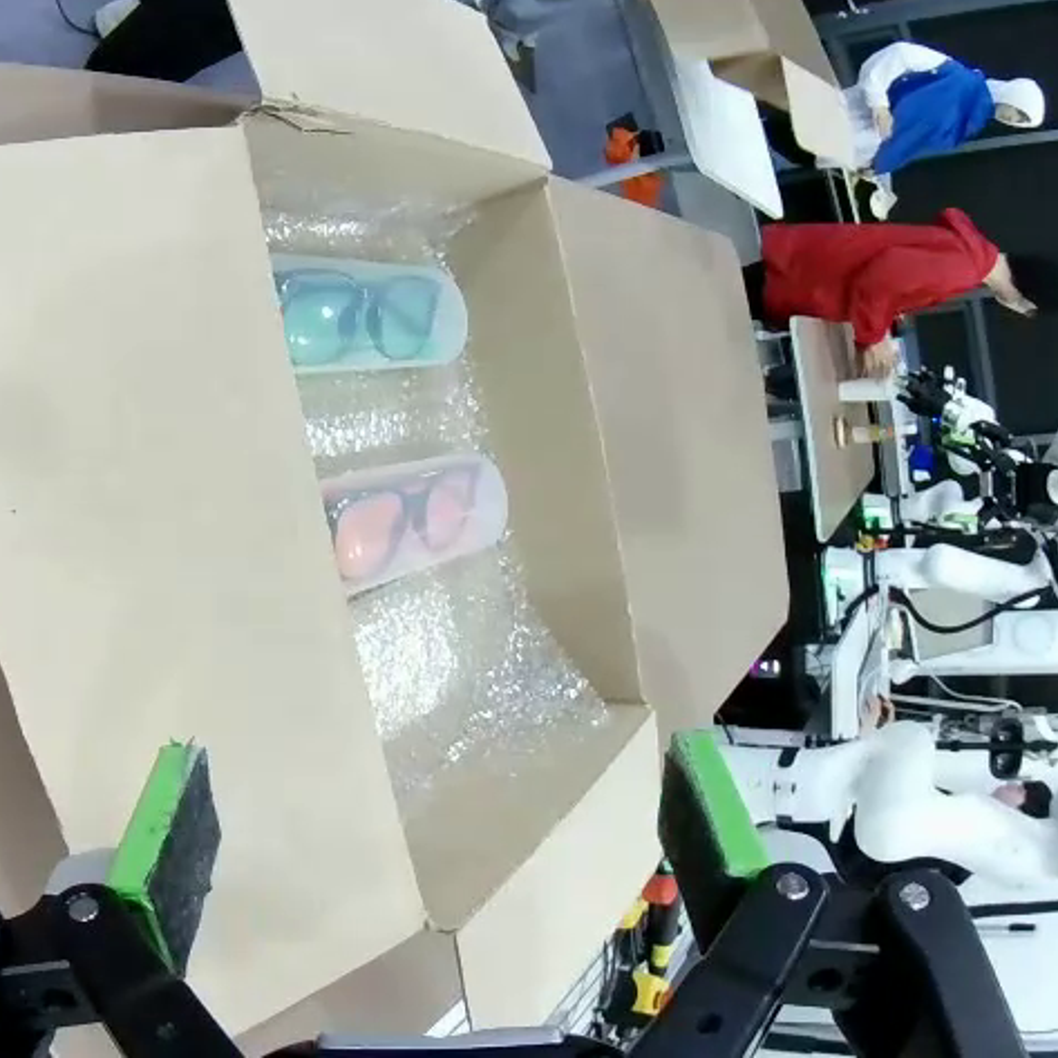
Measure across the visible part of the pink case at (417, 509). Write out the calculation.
True size ≈ 6.5 cm
Opposite edges: (408, 464), (430, 566)
Size in the image = √((430 − 408)² + (566 − 464)²) = 104 px
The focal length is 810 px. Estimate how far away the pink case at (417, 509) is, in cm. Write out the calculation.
Distance from the camera = focal length × true size ÷ size in the image = 810 × 6.5 ÷ 104 = 50.6 cm
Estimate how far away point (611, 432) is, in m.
0.721
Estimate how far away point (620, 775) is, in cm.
46.9
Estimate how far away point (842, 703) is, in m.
2.210
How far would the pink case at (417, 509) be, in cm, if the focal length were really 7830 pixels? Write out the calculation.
Distance from the camera = focal length × true size ÷ size in the image = 7830 × 6.5 ÷ 104 = 489.4 cm
